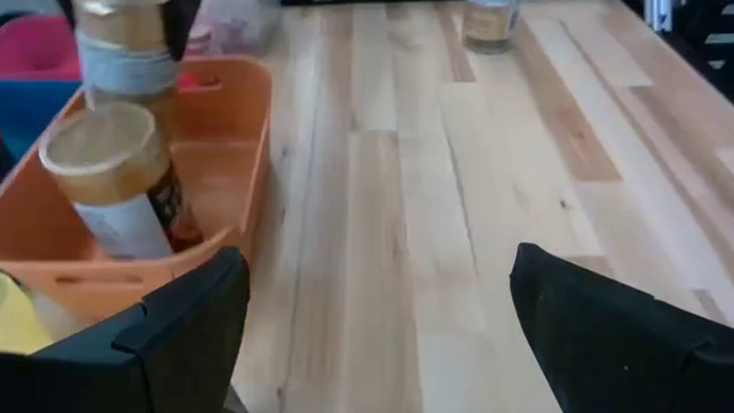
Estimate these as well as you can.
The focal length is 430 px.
Starting from the centre of the picture, which direction leads away from the blue tray seen at x=16, y=107, left or right? -> right
Between saying the orange tray seen at x=31, y=239 is on the photo's right and saying it is on the photo's left, which is the mistake, the second or the first? -> the first
Could the gripper sweep through the whole right half of the photo and hit the part of the blue tray seen at x=16, y=107? -> no
